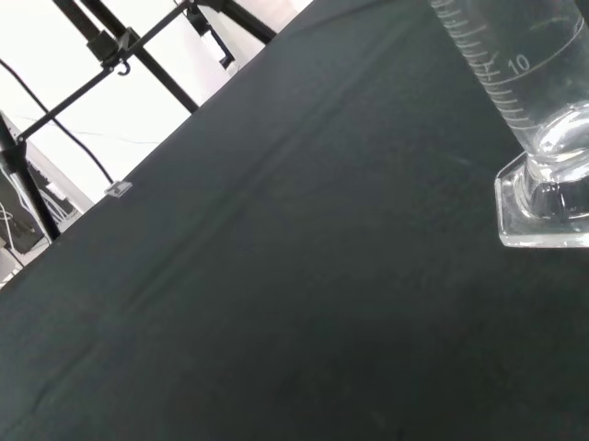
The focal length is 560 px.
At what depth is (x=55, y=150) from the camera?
248.8 cm

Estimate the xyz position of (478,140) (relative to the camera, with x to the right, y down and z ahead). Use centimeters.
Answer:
(8.4, -3.8, 26.4)

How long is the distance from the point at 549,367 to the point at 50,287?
0.399 meters

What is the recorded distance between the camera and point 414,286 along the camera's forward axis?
0.703 ft

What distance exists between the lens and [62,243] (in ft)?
1.726

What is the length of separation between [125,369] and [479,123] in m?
0.216

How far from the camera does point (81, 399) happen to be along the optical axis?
0.295m

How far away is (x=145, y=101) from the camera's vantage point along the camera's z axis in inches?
90.81

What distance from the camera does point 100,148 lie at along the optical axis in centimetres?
226.8

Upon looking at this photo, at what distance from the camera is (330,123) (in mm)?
377

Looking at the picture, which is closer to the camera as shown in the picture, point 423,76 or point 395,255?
point 395,255

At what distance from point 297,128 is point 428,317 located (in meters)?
0.235

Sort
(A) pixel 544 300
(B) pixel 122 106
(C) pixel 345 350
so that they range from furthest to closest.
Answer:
1. (B) pixel 122 106
2. (C) pixel 345 350
3. (A) pixel 544 300

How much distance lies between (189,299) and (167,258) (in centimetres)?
6.5

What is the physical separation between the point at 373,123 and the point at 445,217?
121 mm

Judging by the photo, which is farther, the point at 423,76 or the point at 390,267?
the point at 423,76

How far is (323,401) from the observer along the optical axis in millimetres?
198

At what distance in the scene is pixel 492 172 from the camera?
239 millimetres

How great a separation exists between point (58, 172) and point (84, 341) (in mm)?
2452

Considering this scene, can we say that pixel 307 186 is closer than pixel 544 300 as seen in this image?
No

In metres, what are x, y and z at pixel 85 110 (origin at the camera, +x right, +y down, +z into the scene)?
(-0.832, -0.436, 2.226)

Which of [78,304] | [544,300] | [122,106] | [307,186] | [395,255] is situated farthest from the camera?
[122,106]

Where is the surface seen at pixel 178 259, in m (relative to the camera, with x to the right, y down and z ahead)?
(-0.075, 0.024, 0.355)
